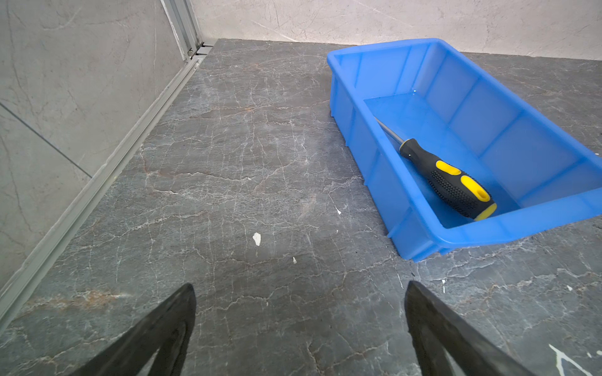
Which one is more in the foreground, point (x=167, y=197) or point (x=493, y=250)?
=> point (x=493, y=250)
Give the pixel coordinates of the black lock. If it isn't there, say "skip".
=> skip
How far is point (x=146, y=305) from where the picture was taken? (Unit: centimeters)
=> 15 cm
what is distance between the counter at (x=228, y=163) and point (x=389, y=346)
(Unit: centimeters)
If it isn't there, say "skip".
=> 19 cm
